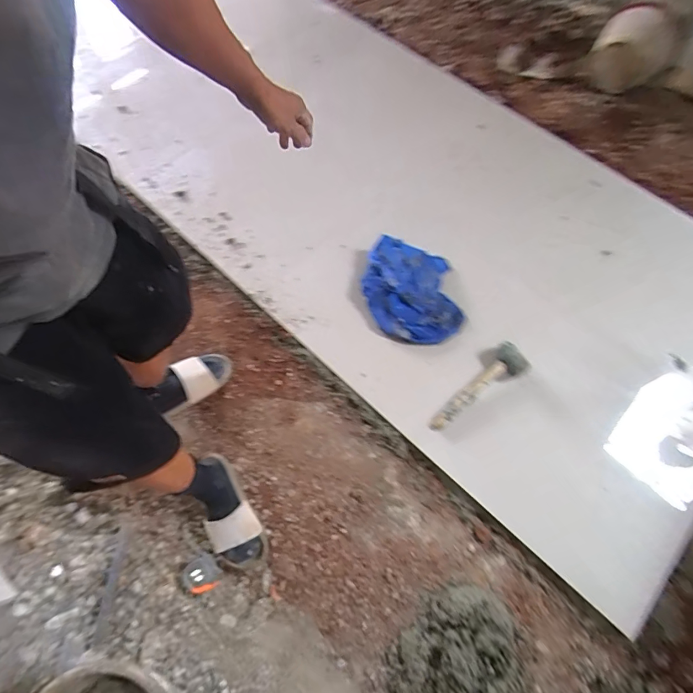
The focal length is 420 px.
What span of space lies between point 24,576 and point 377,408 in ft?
2.878

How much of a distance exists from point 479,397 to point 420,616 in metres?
0.522

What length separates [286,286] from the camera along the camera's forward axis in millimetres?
1218

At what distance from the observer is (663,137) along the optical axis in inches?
59.66

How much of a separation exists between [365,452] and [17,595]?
0.821m

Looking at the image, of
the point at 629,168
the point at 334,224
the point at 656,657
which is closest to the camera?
the point at 656,657

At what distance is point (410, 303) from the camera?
1185mm

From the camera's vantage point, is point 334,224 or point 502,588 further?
point 334,224

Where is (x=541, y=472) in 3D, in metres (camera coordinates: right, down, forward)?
(0.473, 0.306, 1.019)

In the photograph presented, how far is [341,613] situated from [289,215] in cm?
113.9

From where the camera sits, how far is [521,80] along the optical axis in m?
1.660

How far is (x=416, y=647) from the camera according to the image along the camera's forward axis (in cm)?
90.3

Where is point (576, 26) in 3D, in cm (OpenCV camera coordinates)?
(100.5, -140.2, 184.4)

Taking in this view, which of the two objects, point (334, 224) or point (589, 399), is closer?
point (589, 399)

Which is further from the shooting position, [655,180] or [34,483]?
[655,180]

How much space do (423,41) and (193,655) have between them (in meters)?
2.357

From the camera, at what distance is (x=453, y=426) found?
1.062 metres

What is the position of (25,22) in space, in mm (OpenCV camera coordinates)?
(-167, -168, 219)

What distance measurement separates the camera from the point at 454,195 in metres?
1.559

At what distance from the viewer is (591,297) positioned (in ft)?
4.088

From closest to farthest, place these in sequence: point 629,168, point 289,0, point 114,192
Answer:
point 114,192 → point 629,168 → point 289,0

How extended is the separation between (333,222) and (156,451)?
1.005m

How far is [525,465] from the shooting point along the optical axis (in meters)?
1.027
